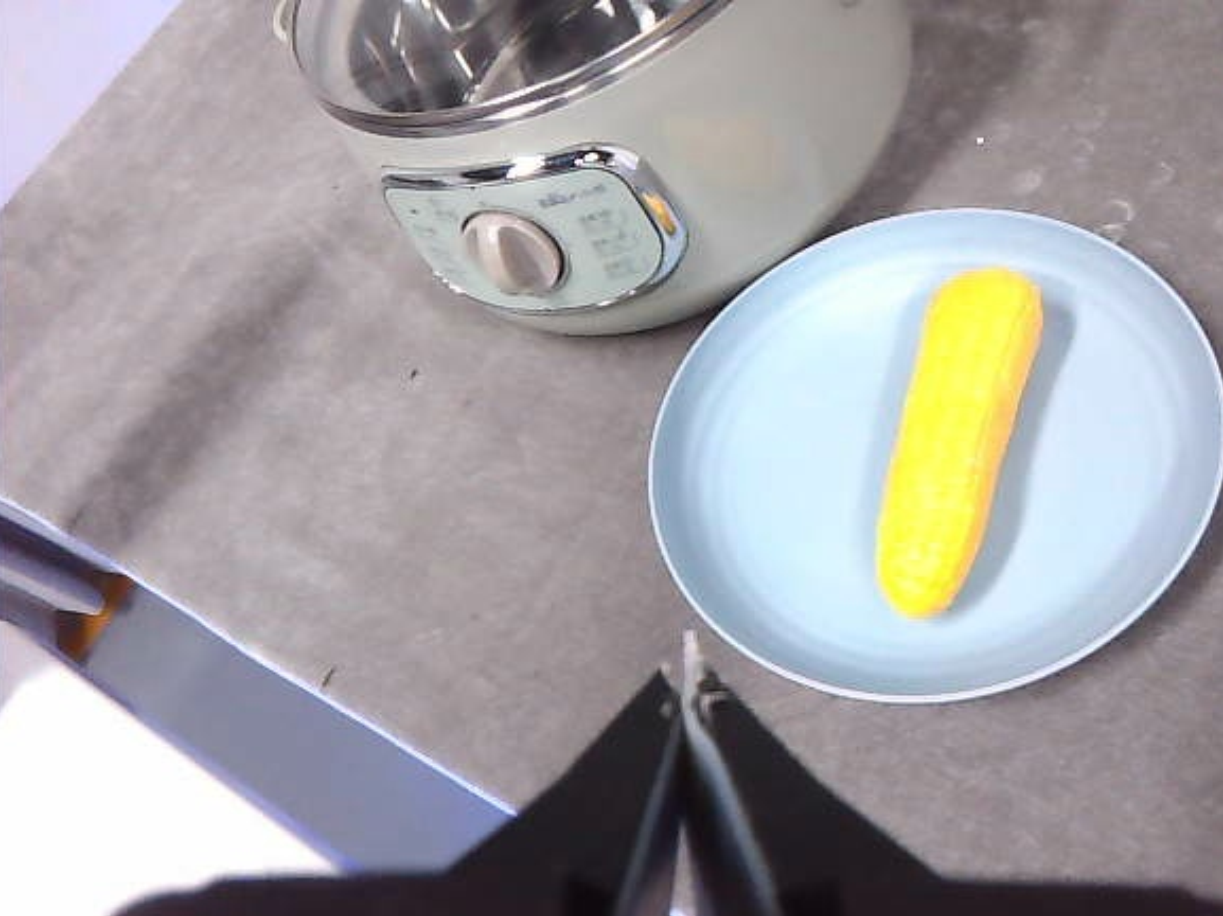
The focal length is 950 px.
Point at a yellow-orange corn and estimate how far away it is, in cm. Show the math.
Position in the image: (961, 435)
Endpoints: (901, 613), (999, 268)
Span in pixels = √((999 - 901)² + (613 - 268)²) = 359 px
True span ≈ 12.8 cm
Distance from the camera = focal length × true span / span in pixels = 950 × 12.8 / 359 = 33.9 cm
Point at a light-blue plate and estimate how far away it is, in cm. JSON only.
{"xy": [755, 454], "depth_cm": 38.4}
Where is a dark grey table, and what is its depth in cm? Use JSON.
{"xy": [312, 425], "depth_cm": 49.5}
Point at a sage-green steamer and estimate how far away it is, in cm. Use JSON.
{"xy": [776, 128], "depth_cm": 35.1}
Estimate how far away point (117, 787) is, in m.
0.434
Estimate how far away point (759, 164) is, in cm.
35.8
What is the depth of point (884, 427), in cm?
36.9
